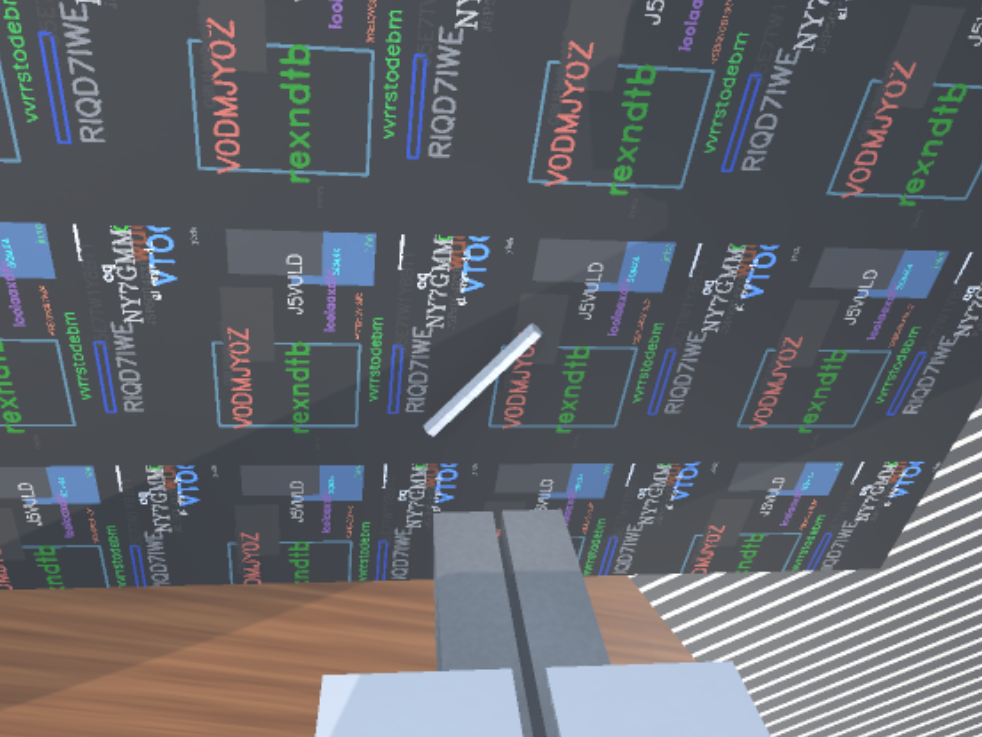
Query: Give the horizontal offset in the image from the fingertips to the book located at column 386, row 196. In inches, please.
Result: Estimate: 0.6 in left.
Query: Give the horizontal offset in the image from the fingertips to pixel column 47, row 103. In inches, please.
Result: Estimate: 2.7 in left.
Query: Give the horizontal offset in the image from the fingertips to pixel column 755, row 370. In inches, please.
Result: Estimate: 2.5 in right.
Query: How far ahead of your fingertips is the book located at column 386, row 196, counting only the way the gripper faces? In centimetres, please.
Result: 5.7 cm from the fingertips.
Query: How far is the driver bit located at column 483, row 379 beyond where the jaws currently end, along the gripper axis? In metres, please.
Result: About 0.064 m along the axis.
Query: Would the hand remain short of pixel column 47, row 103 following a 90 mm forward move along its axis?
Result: nope
